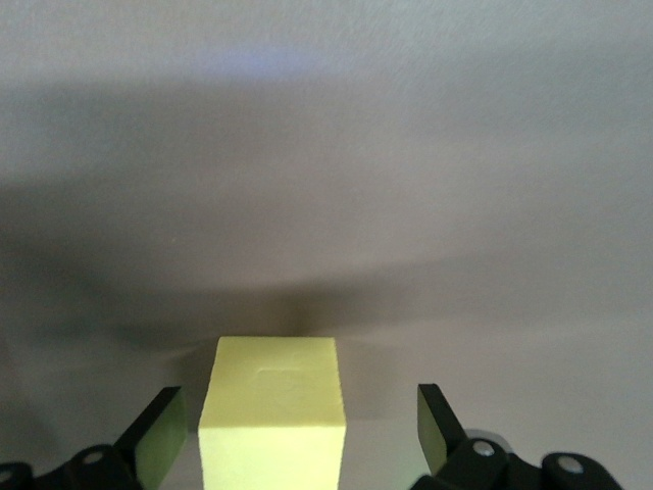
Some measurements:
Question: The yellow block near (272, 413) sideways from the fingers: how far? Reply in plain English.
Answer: For the fingers to line up with the yellow block near (272, 413), the hand should shift 14 mm left.

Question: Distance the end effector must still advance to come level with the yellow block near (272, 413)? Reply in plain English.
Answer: The axial distance from the jaws to the yellow block near (272, 413) is 7 mm.

